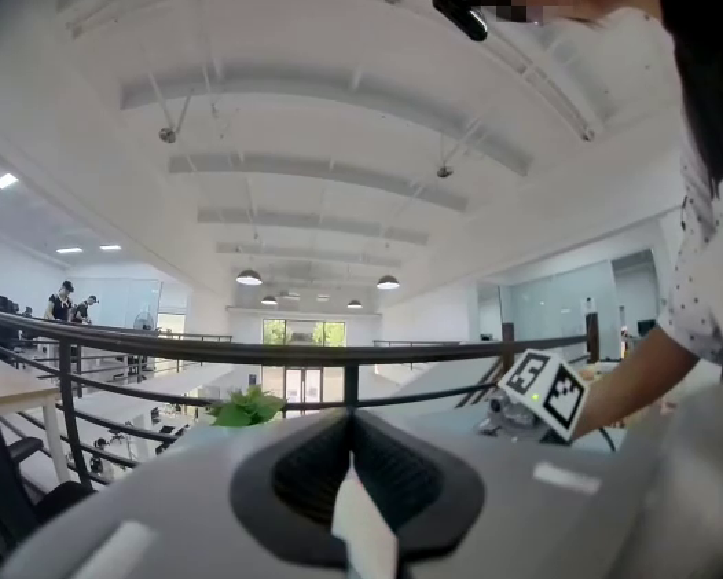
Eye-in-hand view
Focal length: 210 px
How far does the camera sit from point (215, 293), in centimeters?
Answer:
538.5
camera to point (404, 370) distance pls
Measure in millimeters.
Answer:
5700
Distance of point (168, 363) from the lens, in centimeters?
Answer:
360.4
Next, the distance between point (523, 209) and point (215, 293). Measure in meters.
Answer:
7.751
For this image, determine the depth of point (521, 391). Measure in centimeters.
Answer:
17.3
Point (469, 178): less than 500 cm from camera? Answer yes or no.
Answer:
yes
